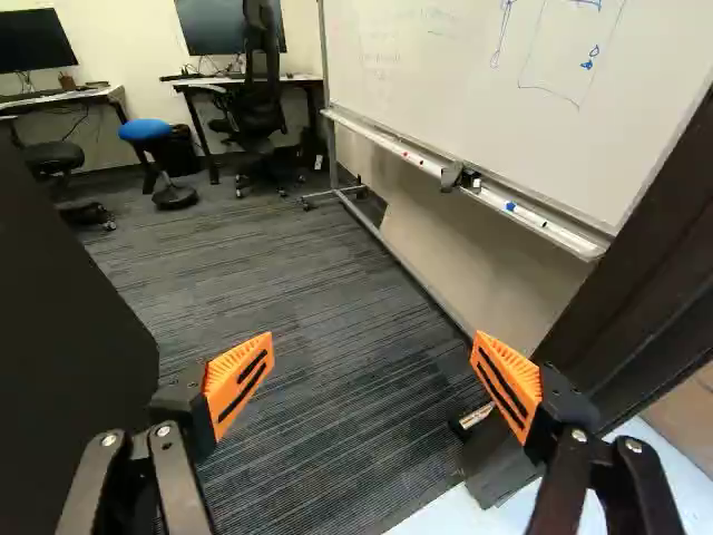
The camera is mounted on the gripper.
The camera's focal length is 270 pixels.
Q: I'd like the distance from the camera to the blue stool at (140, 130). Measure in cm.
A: 175.4 centimetres
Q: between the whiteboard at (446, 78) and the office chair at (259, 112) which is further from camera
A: the office chair
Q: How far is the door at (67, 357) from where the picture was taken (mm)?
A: 605 millimetres
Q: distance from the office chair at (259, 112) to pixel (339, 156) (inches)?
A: 33.4 inches
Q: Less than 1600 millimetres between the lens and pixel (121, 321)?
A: yes
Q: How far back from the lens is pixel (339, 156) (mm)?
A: 2675 millimetres
